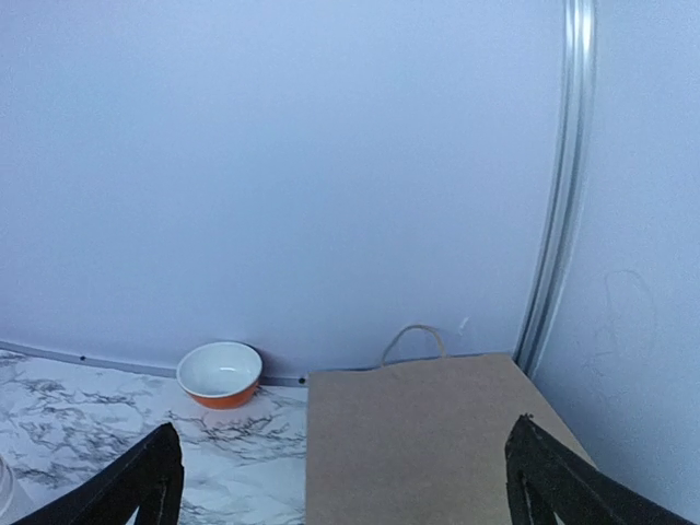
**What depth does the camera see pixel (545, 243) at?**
I'd estimate 461 millimetres.

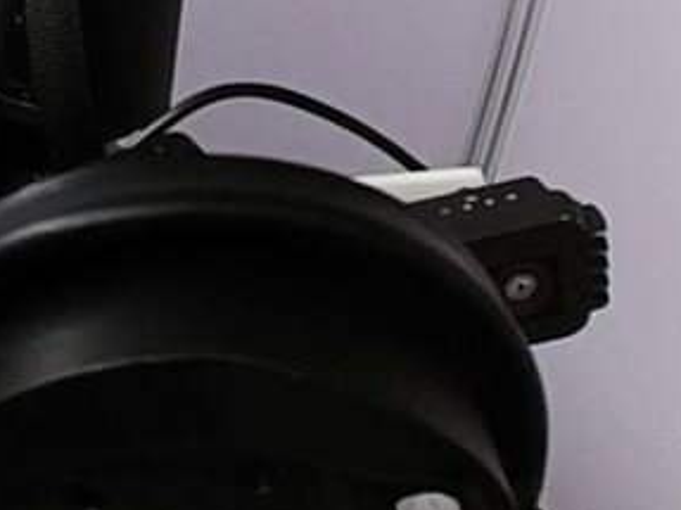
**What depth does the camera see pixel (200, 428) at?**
I'd estimate 73 millimetres.

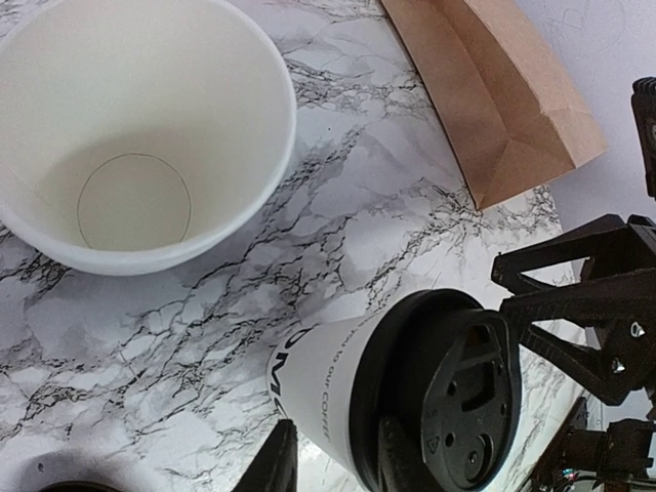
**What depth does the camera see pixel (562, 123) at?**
I'd estimate 253 millimetres.

